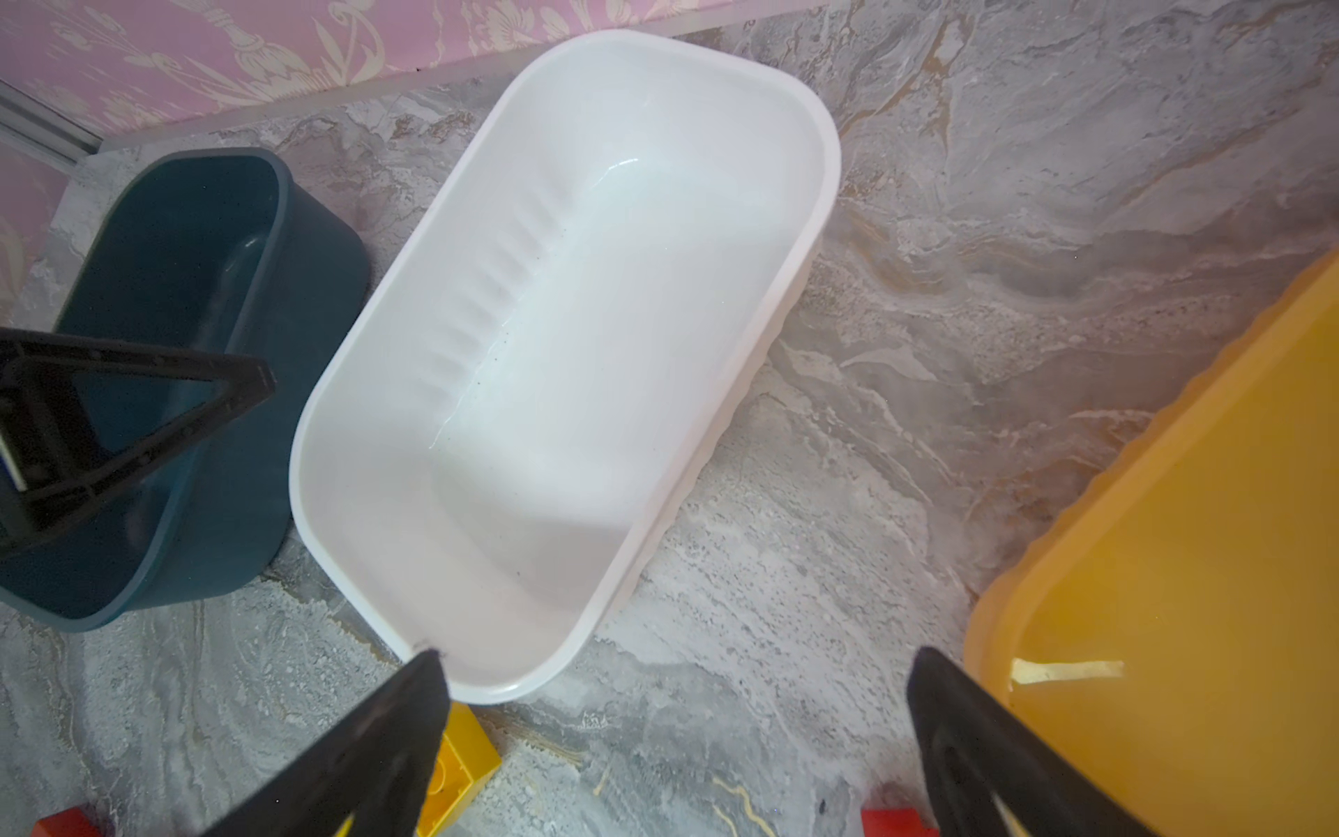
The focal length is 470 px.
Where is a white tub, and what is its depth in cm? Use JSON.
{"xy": [581, 347], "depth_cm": 24.6}
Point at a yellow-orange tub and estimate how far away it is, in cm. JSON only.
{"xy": [1194, 579], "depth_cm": 15.7}
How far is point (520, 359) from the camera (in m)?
0.257
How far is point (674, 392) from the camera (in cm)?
22.7
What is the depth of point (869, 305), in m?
0.213
